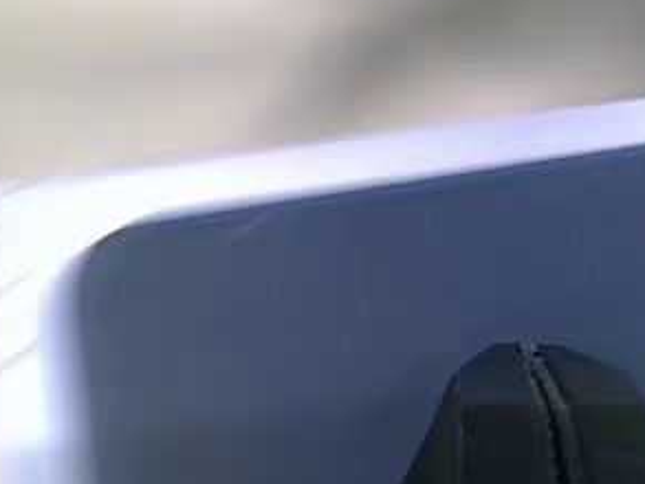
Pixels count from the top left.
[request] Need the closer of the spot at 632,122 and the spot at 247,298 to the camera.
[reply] the spot at 247,298
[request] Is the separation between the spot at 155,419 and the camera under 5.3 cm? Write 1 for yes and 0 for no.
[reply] 0
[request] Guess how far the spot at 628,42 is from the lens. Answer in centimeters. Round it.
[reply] approximately 18 cm
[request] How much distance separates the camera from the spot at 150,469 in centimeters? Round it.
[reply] approximately 9 cm
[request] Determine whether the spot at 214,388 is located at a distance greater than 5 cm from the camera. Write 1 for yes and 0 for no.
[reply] 1
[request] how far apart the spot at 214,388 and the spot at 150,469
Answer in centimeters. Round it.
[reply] approximately 1 cm
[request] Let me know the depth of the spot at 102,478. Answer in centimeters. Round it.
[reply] approximately 9 cm
